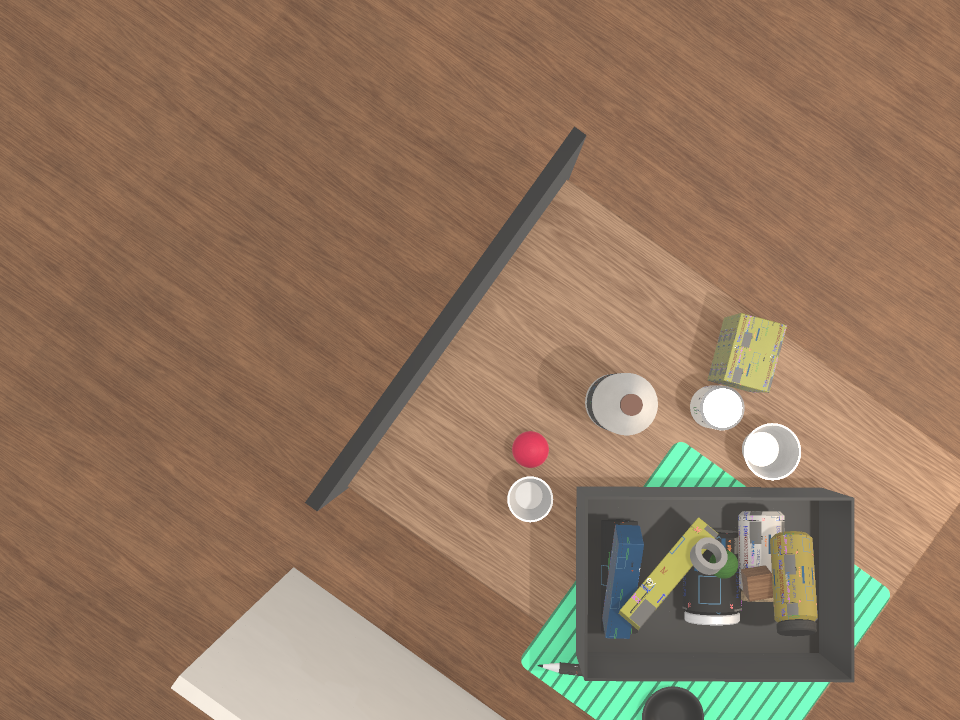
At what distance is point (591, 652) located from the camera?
96.34 inches

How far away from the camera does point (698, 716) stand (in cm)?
243.2

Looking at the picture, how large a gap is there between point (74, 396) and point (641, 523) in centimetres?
136.2

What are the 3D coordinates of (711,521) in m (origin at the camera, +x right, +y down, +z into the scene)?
(0.359, 0.250, 2.452)

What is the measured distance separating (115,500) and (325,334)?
0.550 meters

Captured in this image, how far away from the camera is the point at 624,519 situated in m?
2.453

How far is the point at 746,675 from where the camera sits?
2258 millimetres

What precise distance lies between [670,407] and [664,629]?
0.344m

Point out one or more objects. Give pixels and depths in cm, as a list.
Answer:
- box [622, 579]: 230.2 cm
- jar [793, 583]: 224.0 cm

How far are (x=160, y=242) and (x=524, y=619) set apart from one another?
42.43 inches

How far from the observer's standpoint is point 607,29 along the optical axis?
3264 millimetres

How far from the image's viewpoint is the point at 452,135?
10.703 feet

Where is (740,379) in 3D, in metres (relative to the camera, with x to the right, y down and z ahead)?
(0.377, 0.028, 2.291)

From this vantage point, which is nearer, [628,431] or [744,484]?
[628,431]

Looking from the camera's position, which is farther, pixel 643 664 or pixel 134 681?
pixel 134 681

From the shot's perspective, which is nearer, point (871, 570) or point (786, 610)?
point (786, 610)

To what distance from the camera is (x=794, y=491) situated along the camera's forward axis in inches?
92.93

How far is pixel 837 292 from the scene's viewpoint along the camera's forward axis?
3254mm
